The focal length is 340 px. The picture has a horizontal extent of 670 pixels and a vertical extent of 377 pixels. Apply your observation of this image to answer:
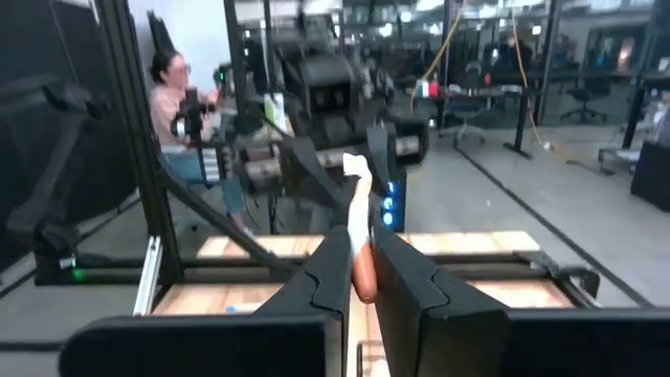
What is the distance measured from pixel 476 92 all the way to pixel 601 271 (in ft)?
7.858

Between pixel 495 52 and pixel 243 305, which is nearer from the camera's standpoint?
pixel 243 305

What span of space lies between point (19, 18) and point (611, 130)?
6099 mm

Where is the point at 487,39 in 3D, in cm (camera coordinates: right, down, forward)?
(189.1, -178.3, 412.5)

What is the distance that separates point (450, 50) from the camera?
13.634ft

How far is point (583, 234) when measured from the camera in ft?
7.471

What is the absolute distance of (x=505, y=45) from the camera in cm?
412.9

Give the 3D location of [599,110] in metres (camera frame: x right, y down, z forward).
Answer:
(3.362, -0.937, 4.230)

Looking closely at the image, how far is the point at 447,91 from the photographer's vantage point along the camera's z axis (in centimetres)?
369.2

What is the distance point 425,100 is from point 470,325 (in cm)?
383.6

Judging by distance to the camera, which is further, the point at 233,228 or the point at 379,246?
the point at 233,228

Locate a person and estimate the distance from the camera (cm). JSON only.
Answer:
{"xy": [172, 100], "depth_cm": 173.9}

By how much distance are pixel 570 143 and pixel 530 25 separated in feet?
5.022

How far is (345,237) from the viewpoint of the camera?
0.094 metres

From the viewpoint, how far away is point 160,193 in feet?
1.939

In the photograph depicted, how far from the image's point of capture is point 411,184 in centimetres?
324.1

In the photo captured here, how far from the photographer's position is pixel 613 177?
320.5cm

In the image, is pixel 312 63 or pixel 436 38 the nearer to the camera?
pixel 312 63
